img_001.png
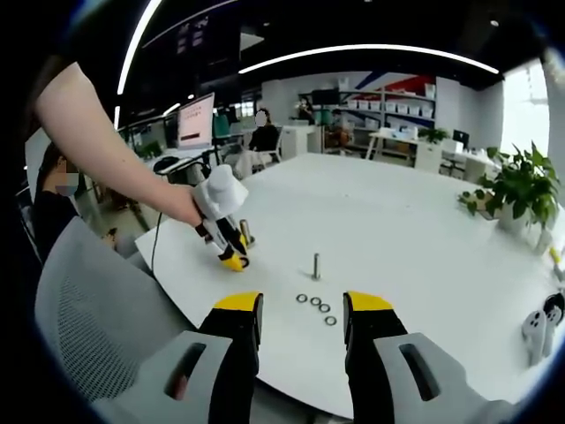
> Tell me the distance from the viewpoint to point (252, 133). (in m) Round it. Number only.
2.6
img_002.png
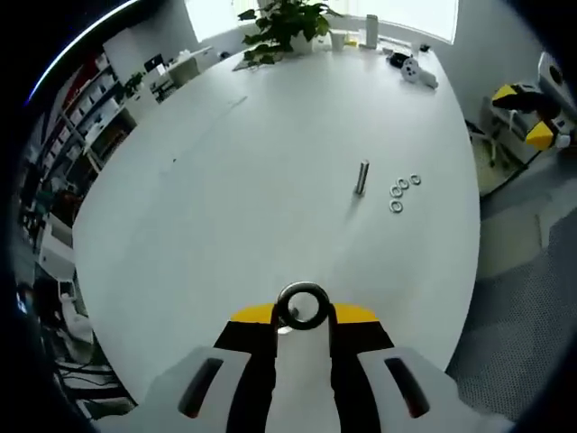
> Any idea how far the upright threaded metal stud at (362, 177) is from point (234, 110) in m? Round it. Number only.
0.4
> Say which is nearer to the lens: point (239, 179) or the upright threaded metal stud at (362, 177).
upright threaded metal stud at (362, 177)
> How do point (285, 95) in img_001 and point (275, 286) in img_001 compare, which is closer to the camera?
point (275, 286) in img_001
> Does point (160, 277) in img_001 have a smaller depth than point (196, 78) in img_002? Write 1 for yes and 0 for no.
1
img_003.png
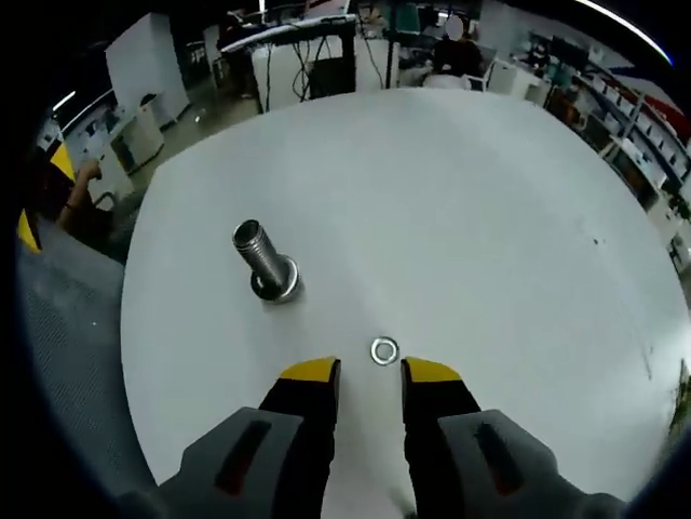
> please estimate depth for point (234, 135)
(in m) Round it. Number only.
0.3
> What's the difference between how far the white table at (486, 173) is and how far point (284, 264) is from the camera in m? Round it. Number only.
0.1
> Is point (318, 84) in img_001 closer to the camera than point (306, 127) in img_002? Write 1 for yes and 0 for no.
0
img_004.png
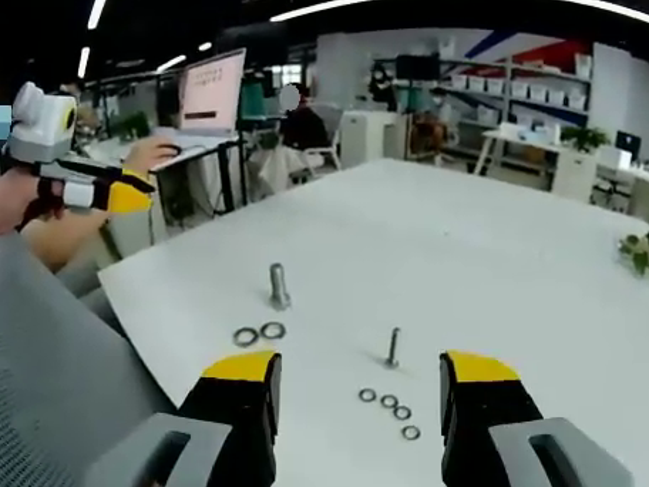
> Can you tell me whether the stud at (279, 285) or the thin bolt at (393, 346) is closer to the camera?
thin bolt
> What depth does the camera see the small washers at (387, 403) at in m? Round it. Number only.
0.3
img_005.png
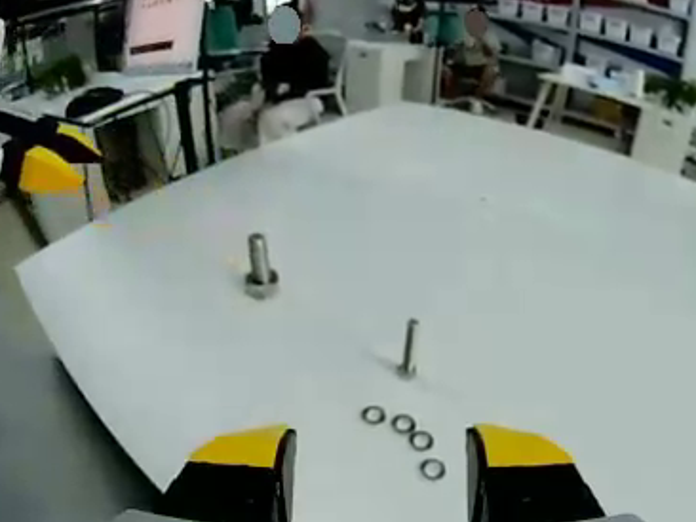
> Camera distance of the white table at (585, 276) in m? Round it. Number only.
0.4
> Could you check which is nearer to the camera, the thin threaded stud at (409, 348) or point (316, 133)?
thin threaded stud at (409, 348)
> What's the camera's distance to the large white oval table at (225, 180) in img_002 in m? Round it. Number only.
0.3
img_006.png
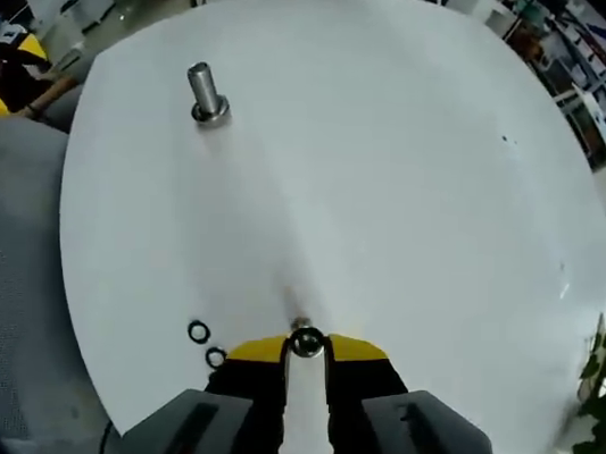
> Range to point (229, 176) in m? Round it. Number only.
0.2
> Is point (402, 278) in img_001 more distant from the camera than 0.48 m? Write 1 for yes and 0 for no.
0
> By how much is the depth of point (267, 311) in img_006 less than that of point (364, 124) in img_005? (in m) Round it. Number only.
0.8
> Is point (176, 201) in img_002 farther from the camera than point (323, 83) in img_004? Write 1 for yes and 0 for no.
0
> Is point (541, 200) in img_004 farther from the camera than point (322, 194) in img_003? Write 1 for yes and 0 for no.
1
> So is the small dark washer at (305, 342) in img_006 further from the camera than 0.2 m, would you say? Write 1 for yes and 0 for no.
0
